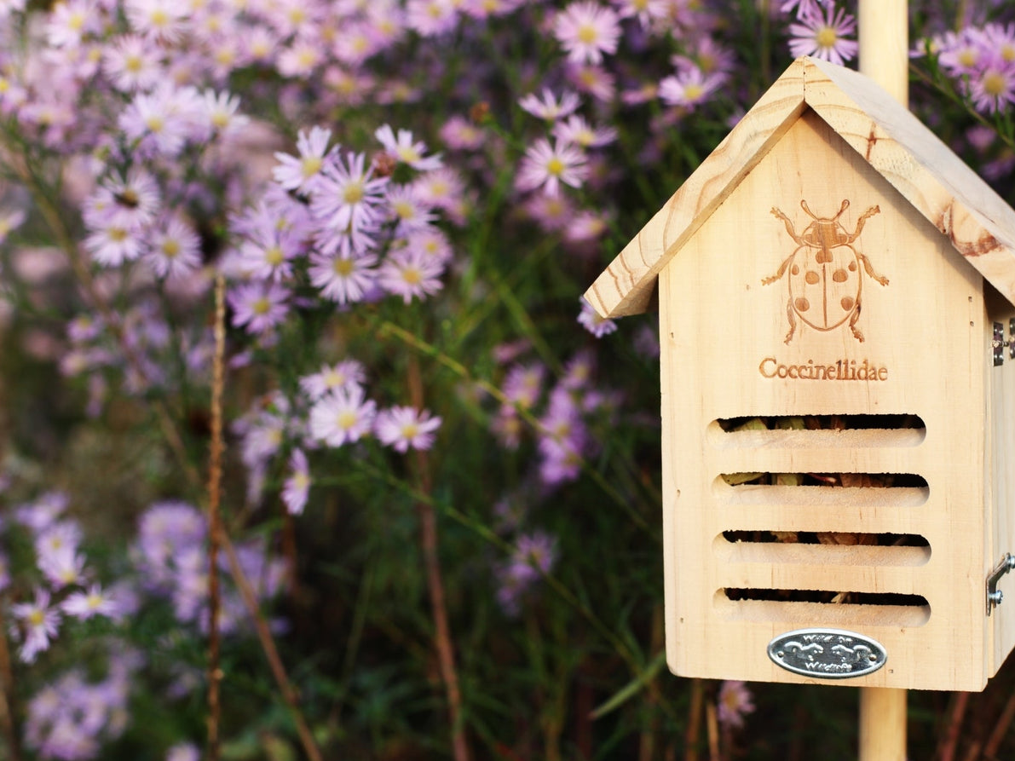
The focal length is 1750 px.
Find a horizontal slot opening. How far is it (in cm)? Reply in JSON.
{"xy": [822, 608], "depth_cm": 55.8}
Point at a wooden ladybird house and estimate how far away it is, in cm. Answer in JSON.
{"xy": [838, 393], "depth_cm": 54.8}
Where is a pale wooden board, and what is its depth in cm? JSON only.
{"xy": [734, 384], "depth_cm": 55.9}
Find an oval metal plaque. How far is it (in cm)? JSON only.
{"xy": [827, 654], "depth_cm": 55.1}
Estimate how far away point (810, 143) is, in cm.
54.4
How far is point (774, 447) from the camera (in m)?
0.558
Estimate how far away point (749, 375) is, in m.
0.557
